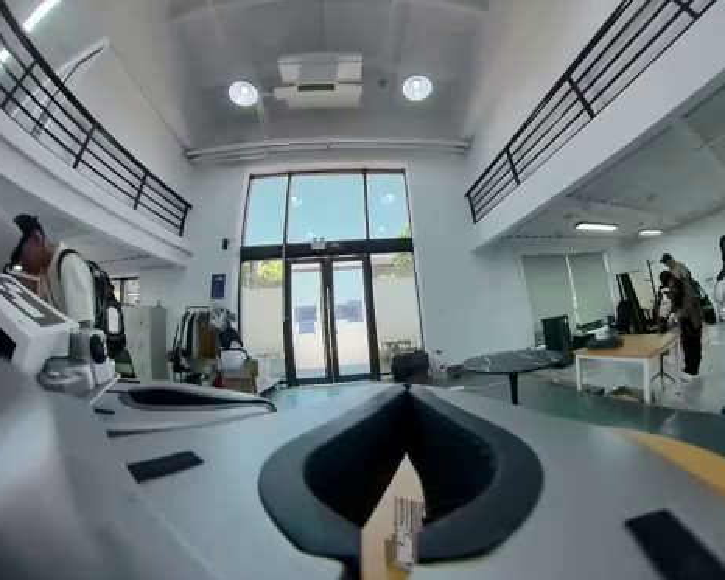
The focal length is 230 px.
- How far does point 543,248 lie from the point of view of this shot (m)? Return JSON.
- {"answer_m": 4.16}
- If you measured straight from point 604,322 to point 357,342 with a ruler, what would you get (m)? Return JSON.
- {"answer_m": 5.92}
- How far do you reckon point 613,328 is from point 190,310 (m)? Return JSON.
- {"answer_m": 9.05}
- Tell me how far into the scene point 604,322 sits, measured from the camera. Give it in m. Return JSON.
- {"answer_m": 3.89}
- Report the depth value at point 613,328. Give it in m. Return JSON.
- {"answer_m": 3.75}
